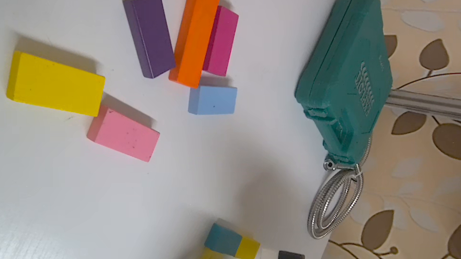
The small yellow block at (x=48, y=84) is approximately 3 cm in width.
